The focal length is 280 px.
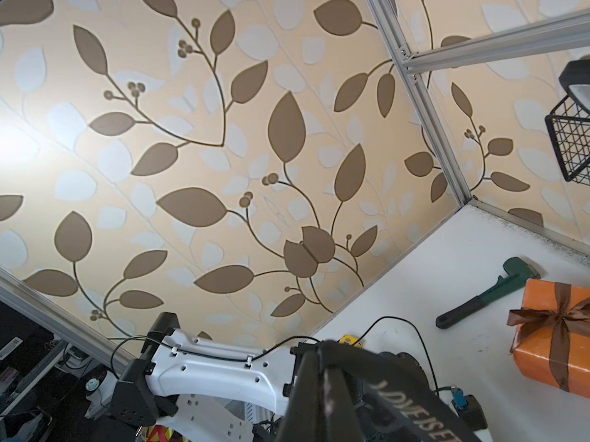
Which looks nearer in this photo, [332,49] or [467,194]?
[332,49]

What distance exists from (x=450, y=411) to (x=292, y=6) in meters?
0.741

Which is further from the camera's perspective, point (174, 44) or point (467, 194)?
point (467, 194)

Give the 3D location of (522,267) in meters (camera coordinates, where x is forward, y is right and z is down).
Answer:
(0.553, 0.476, 0.090)

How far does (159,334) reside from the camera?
413 millimetres

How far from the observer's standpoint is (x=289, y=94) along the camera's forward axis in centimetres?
68.2

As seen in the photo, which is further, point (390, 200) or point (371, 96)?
point (390, 200)

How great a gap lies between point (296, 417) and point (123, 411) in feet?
1.368

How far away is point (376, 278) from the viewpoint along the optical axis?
35.28 inches

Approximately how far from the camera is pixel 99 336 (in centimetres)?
81.2

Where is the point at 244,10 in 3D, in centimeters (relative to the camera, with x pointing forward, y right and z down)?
(61.2, -10.9, -43.7)

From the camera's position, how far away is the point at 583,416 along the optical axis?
38.0cm

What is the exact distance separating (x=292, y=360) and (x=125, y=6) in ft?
2.314

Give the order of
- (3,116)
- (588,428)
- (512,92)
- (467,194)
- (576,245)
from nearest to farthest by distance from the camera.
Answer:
(588,428) → (512,92) → (576,245) → (3,116) → (467,194)

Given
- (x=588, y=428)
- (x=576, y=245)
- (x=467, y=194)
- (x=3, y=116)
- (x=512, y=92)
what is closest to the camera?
(x=588, y=428)

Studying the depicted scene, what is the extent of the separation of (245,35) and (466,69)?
18.96 inches

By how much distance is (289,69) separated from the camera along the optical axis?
66.3 centimetres

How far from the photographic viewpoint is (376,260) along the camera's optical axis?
88.3 centimetres

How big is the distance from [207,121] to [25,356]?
0.871 meters

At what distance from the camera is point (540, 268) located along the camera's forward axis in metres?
0.547

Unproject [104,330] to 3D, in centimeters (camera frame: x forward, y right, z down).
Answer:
(81.7, -51.4, 27.5)

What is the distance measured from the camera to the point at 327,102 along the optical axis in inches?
27.58

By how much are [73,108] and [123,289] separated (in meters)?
0.425
